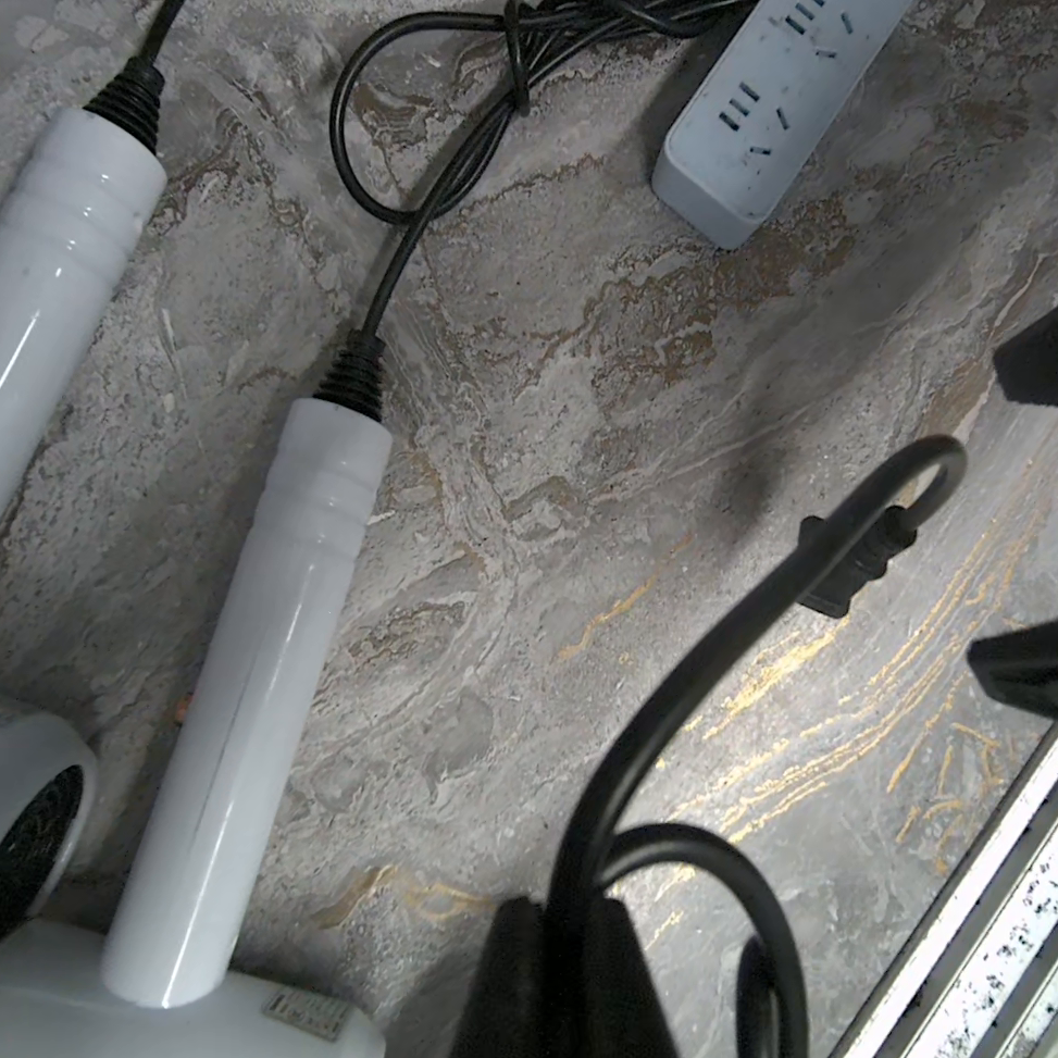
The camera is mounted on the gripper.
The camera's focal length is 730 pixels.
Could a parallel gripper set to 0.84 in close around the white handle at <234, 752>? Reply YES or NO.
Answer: NO.
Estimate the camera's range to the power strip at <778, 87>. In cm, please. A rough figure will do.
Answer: The camera is 25 cm from the power strip at <778, 87>.
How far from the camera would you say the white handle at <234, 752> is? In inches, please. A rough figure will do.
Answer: 8 in.
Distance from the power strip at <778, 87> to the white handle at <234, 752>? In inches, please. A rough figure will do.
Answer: Close to 11 in.
